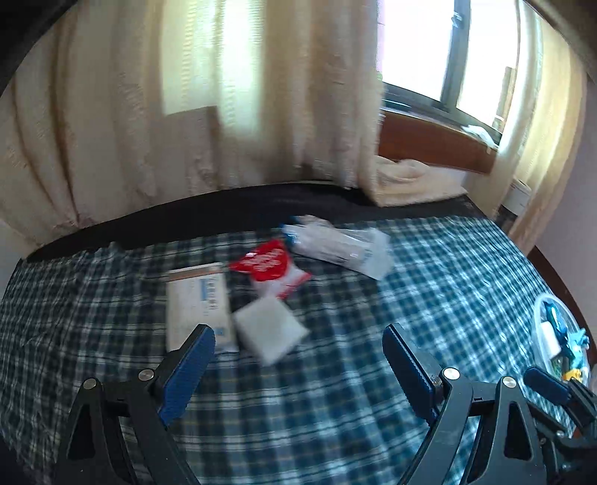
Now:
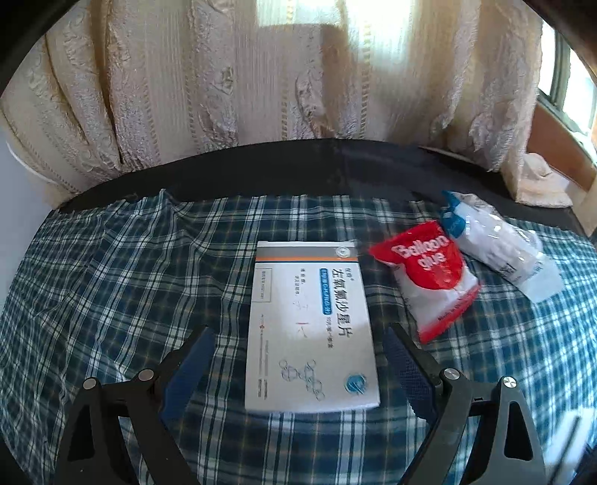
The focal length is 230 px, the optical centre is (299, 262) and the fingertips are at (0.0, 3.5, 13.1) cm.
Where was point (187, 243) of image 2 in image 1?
[132, 276]
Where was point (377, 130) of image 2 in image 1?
[254, 178]
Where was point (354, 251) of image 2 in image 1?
[221, 267]
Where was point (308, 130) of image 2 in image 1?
[205, 186]
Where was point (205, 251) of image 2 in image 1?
[143, 280]
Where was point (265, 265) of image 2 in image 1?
[172, 283]
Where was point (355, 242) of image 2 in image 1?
[225, 262]
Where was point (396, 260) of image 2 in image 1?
[247, 269]
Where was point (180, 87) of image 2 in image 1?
[117, 163]
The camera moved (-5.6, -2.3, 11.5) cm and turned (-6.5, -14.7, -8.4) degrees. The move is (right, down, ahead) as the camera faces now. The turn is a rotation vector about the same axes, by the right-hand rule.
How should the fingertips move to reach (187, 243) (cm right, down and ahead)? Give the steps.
In image 1: (132, 276)
Lens distortion: too large to triangulate
Depth by eye ≈ 16.6 cm
Right of the camera ≈ -8.8 cm
Down from the camera ≈ -1.5 cm
From the fingertips = (right, down, depth) - fingertips = (-8.8, -1.5, 16.6) - (0.0, 3.5, 13.1) = (-8.8, -5.0, 3.5) cm
Would the fingertips close on that exact spot? no
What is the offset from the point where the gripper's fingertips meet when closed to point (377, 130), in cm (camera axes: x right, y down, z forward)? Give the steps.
In image 1: (254, 178)
Lens distortion: too large to triangulate
Depth by eye ≈ 23.8 cm
Right of the camera ≈ 9.5 cm
Down from the camera ≈ -16.2 cm
From the fingertips = (right, down, depth) - fingertips = (9.5, -16.2, 23.8) - (0.0, 3.5, 13.1) = (9.5, -19.7, 10.7) cm
Would the fingertips close on that exact spot? no
